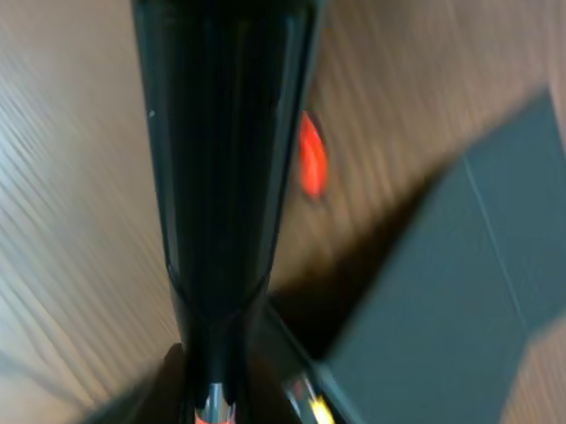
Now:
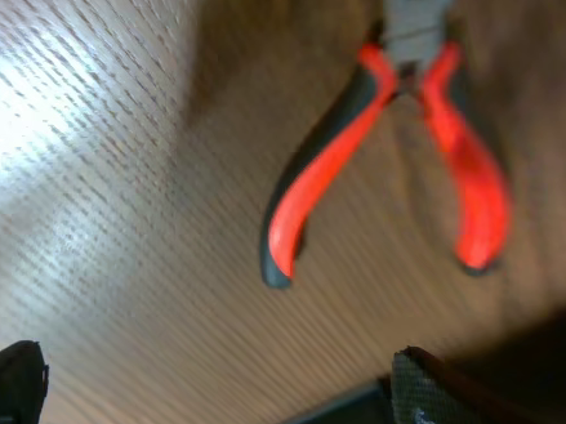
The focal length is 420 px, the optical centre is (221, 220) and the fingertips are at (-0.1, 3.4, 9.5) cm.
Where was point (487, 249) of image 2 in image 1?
[317, 178]
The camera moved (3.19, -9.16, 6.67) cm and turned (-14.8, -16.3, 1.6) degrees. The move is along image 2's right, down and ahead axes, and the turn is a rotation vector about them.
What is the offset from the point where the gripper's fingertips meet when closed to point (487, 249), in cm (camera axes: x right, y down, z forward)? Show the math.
In image 1: (317, 178)
Lens distortion: small
With the camera's turn undone = (317, 178) rotated by (14.8, 16.3, -1.6) degrees = (465, 44)
Disparity in y = 44 − 249 = -205 px
Pixels from centre = 44 − 220 = -176 px
Depth = (focal length × move down − pixels from centre × move ahead) / disparity = (420 × (-9.16) − (-176) × 6.67) / (-205) = (-3847.2 − (-1173.92)) / (-205) = -2673.28 / (-205) = 13.0 cm
Right of the camera = (x − centre x) × depth / focal length = (487 − 221) × 13.0 / 420 = 8.2 cm
Down from the camera = (y − centre y) × depth / focal length = (249 − 220) × 13.0 / 420 = 0.9 cm
From the fingertips = (right, down, depth) − fingertips = (8.2, 0.9, 13.0) − (-0.1, 3.4, 9.5) = (8.3, -2.5, 3.5) cm
Would the fingertips close on that exact spot? no
